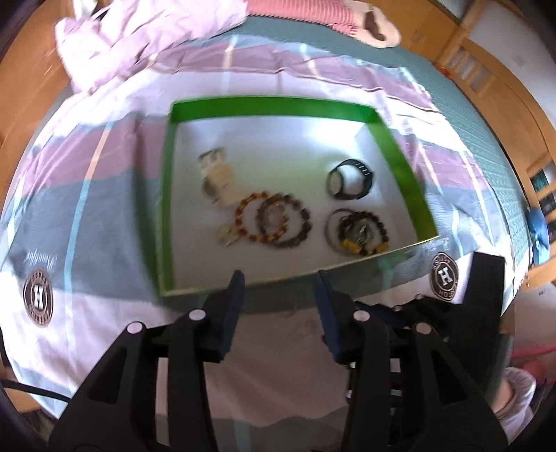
If you measured straight from the point near (215, 177) to the green box near (393, 147) with a ruler, what would you get? Answer: I'd say 22.7 cm.
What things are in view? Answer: A green-rimmed box holding beaded bracelets and other small items, on striped patterned fabric, with a black gripper in front.
Going by depth from the camera, is the green box near (393, 147) the nearer one relative to the point near (215, 177)? Answer: No
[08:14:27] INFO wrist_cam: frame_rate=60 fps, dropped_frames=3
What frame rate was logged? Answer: The logged frame rate was 60 fps.
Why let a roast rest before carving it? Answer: Resting lets the juices settle back into the meat, so less is lost when it's cut.
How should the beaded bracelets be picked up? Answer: Gently, without pulling on the beads.
Is the surface at (177, 338) less than 10 cm out from the lens? Answer: Yes
Depth difference? the surface at (396, 230) vs. the surface at (216, 216). Answer: Depth difference is 3.5 cm.
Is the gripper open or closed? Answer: It's open.
